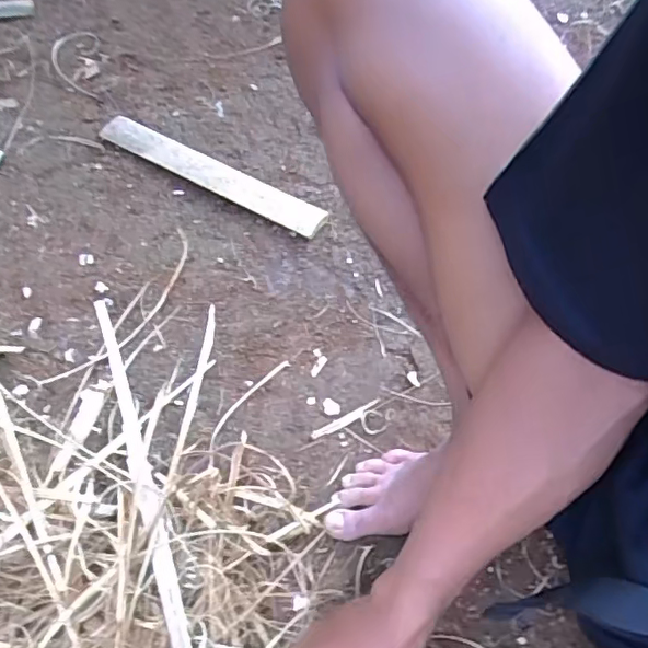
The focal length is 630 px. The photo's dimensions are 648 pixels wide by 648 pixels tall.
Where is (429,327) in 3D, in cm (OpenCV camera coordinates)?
(7.8, 0.3, 46.7)

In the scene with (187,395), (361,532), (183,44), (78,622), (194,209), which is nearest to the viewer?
(78,622)

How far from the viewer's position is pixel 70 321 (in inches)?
28.10

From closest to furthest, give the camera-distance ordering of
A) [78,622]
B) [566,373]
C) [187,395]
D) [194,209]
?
1. [566,373]
2. [78,622]
3. [187,395]
4. [194,209]

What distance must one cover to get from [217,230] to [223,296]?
103 millimetres

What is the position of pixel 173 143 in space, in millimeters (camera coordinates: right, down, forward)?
(-200, -238, 839)

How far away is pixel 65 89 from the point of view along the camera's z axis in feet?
2.980

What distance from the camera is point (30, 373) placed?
67.7 centimetres

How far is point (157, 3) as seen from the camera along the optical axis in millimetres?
1027

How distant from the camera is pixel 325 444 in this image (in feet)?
2.120

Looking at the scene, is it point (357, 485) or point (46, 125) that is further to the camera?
point (46, 125)

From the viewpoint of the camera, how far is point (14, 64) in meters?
0.920

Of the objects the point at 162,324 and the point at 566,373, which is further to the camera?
the point at 162,324

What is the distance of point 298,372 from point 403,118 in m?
0.373

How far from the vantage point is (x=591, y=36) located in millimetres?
993

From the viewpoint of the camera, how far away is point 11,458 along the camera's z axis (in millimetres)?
568

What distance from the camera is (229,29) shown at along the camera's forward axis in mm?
1015

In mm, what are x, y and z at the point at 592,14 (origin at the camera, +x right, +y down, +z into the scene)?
(422, -485, 1016)

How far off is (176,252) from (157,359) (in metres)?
0.149

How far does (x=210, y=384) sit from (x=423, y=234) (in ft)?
1.148

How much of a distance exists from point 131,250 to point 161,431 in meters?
0.256

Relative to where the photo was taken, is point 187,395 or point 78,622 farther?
point 187,395

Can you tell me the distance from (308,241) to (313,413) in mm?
229
